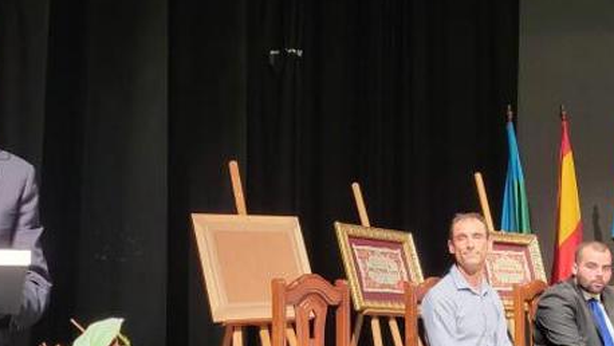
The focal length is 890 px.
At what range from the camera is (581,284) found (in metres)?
4.08

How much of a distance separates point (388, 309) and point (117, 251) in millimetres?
1298

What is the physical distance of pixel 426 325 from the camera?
362 centimetres

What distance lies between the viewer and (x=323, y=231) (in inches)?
233

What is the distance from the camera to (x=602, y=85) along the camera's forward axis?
22.1 feet

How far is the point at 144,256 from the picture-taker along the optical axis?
13.0 feet

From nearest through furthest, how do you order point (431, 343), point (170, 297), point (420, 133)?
point (431, 343) → point (170, 297) → point (420, 133)

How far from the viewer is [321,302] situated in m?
3.46

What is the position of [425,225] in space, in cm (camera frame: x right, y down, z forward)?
(83, 37, 639)

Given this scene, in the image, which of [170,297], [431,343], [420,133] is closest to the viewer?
[431,343]

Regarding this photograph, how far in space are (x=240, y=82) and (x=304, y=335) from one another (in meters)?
1.93

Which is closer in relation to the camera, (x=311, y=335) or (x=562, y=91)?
(x=311, y=335)

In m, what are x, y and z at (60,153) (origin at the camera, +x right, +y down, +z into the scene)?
(-1.10, -0.09, 3.90)

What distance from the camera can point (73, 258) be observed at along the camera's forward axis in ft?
12.7

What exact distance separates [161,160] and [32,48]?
874 mm

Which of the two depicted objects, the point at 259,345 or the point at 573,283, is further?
the point at 259,345

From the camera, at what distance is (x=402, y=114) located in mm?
6464

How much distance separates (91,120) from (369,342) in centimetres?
293

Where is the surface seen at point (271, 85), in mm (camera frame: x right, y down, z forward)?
(-227, -555, 5663)

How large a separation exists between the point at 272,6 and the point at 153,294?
2.34m

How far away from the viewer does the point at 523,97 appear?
6.88 m

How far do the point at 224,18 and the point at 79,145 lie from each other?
1.30 metres

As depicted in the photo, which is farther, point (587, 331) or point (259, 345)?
point (259, 345)
